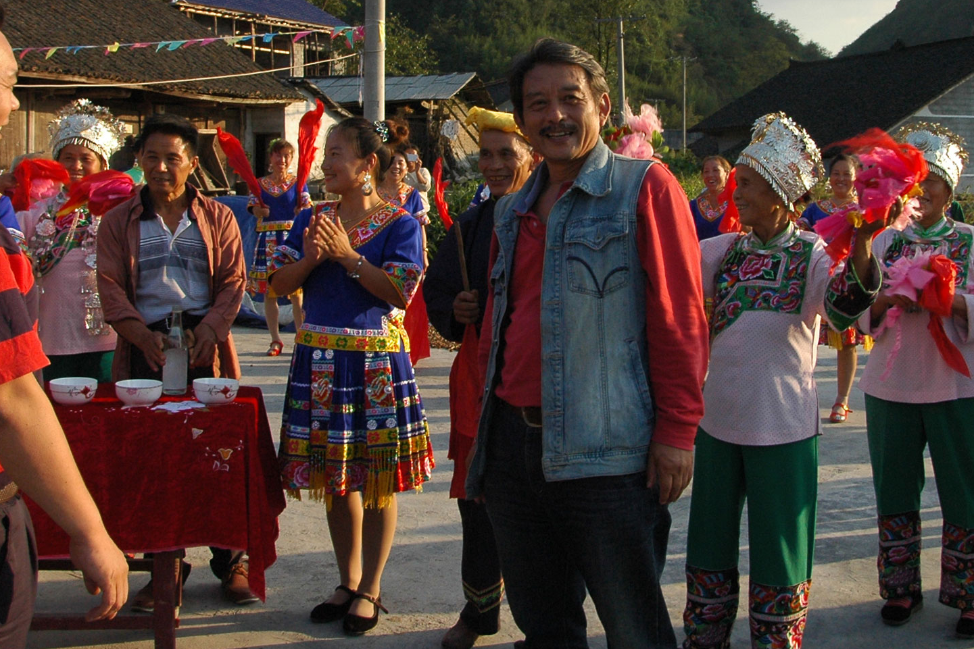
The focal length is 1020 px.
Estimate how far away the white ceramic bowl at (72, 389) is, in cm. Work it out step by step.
Edges: (47, 386), (97, 386)
Real size ≈ 17.6 cm
Size in the image = 97 − 47 = 50 px
Distance = focal length × real size / size in the image = 1020 × 17.6 / 50 = 359.0 cm
